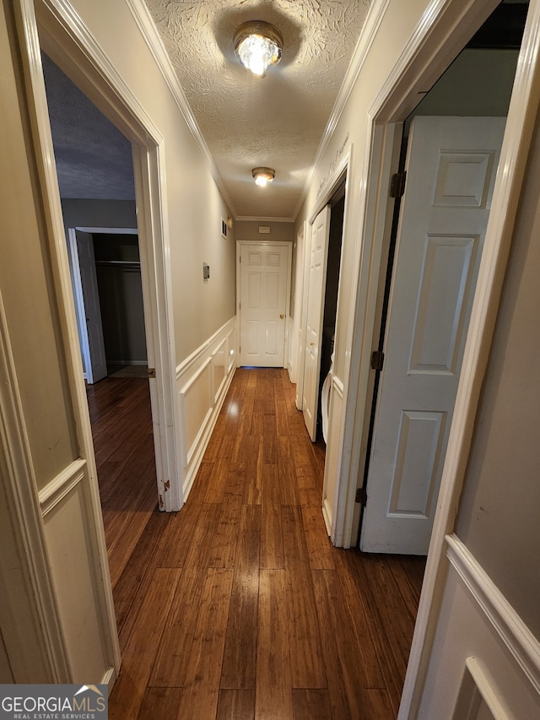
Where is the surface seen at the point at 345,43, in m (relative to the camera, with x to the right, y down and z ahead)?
(0.34, -1.43, 1.25)

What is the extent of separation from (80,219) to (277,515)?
14.3ft

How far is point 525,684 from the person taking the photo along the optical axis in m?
0.48

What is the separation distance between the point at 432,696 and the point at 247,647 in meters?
0.70

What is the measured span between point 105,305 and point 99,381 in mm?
1422

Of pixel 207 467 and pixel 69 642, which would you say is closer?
pixel 69 642

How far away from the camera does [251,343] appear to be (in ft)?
16.4

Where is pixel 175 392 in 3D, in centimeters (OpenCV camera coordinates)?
(-56, 19, 165)

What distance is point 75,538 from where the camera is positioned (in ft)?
2.67

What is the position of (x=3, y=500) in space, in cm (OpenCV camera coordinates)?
(-57, 30, 59)

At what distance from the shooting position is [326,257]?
2.22m

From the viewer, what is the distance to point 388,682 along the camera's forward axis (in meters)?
1.03

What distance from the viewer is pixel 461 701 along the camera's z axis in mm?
622

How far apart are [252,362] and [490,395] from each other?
4.57 meters

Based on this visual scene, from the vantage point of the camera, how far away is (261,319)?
4859mm

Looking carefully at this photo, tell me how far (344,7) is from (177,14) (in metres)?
0.67

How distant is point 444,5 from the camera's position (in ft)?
2.25

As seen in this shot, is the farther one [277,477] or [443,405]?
[277,477]

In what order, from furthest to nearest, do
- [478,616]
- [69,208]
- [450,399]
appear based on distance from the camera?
1. [69,208]
2. [450,399]
3. [478,616]

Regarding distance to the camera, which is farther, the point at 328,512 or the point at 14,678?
the point at 328,512

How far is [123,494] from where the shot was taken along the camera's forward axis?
1948mm

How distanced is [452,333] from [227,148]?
2255mm

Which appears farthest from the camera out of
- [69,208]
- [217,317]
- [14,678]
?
[69,208]
